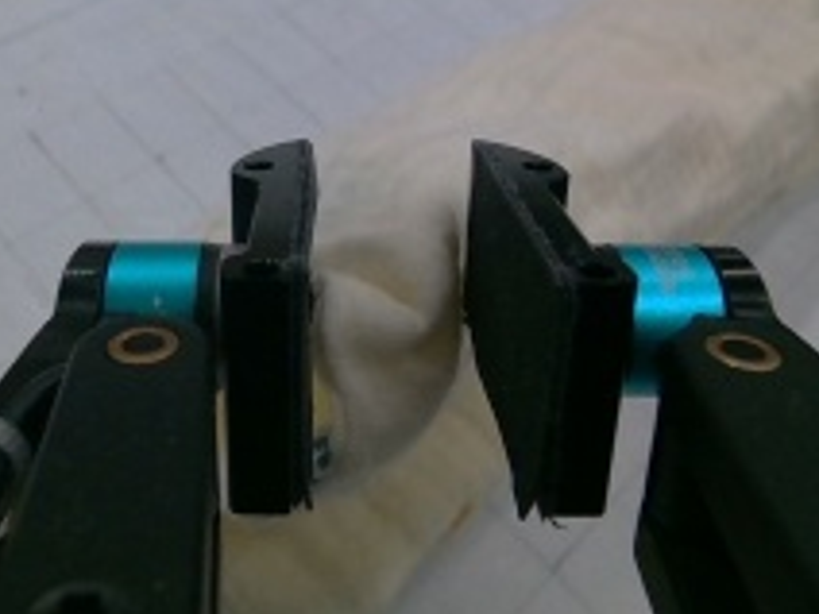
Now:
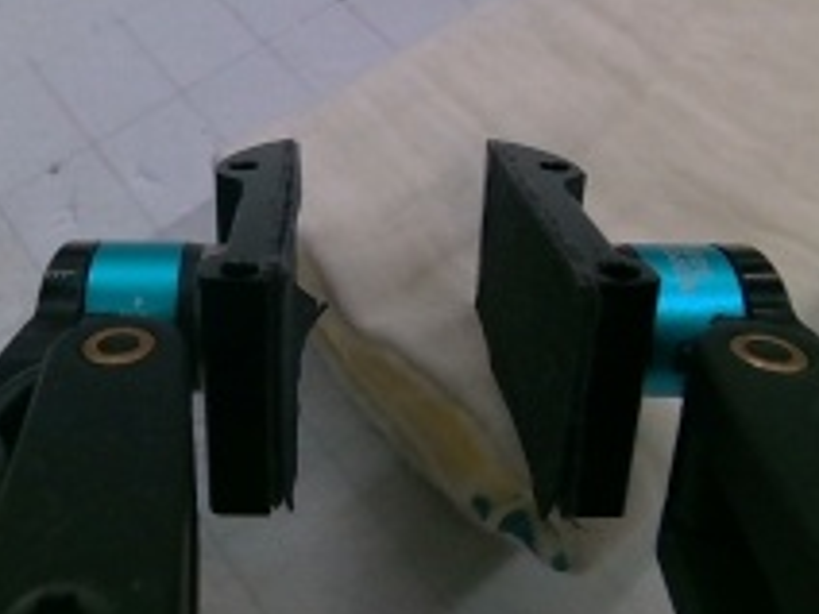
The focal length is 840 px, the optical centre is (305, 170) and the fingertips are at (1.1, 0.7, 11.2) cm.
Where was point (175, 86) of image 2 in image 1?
[3, 239]
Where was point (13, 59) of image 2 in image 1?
out of view
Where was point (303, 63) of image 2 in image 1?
[120, 220]
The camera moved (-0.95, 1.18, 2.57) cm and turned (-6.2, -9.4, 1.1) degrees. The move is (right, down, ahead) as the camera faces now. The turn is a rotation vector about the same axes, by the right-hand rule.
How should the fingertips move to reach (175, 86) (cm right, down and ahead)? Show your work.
In image 1: (3, 239)
Lens distortion: small
Corrected for the turn = (3, 239) rotated by (6.2, 9.4, -1.1) degrees = (152, 151)
Shift in y = 151 − 86 = 65 px
Pixels from centre = 151 − 170 = -19 px
Depth = (focal length × move down − pixels from centre × move ahead) ÷ shift = (840 × 1.18 − (-19) × 2.57) ÷ 65 = (991.2 − (-48.83)) ÷ 65 = 1040.03 ÷ 65 = 16.0 cm
Right of the camera = (x − centre x) × depth ÷ focal length = (175 − 305) × 16.0 ÷ 840 = -2.5 cm
Down from the camera = (y − centre y) × depth ÷ focal length = (86 − 170) × 16.0 ÷ 840 = -1.6 cm
From the fingertips = (right, down, depth) − fingertips = (-2.5, -1.6, 16.0) − (1.1, 0.7, 11.2) = (-3.6, -2.3, 4.8) cm
Is that point where the fingertips would close? no
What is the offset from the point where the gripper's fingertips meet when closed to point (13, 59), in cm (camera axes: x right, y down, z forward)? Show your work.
In image 1: out of view, so can't triangulate
Depth ≈ 16.4 cm
Right of the camera = (x − centre x) × depth ÷ focal length = (13 − 305) × 16.4 ÷ 840 = -5.7 cm
Down from the camera = (y − centre y) × depth ÷ focal length = (59 − 170) × 16.4 ÷ 840 = -2.2 cm
From the fingertips = (right, down, depth) − fingertips = (-5.7, -2.2, 16.4) − (1.1, 0.7, 11.2) = (-6.8, -2.9, 5.2) cm
Is that point where the fingertips would close? no
